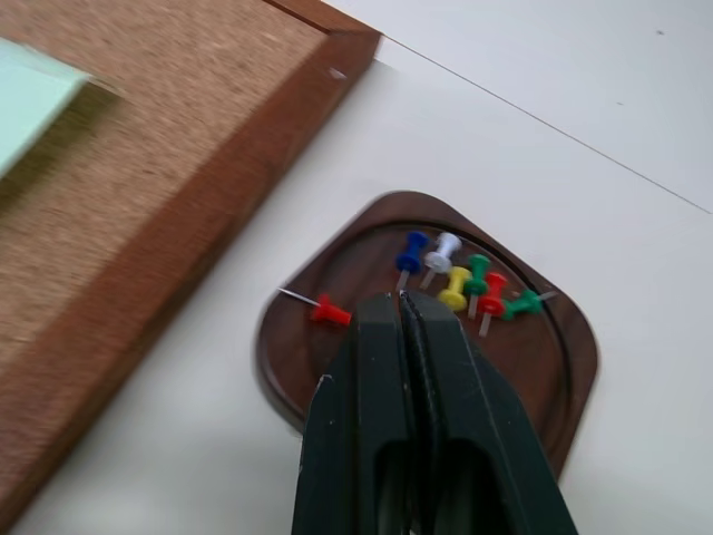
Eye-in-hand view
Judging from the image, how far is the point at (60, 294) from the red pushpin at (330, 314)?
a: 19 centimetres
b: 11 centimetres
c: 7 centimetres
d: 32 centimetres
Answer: c
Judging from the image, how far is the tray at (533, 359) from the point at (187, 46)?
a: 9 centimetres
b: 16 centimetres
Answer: b
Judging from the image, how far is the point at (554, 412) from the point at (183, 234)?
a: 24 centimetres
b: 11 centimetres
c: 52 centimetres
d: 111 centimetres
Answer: b
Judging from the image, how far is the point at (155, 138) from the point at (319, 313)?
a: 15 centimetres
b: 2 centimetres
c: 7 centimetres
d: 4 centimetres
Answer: c
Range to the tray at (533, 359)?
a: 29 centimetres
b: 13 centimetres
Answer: b
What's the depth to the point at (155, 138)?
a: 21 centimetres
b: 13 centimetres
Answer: b
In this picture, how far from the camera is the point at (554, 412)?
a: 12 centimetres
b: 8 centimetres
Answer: a
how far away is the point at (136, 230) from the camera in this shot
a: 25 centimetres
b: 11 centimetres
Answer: b
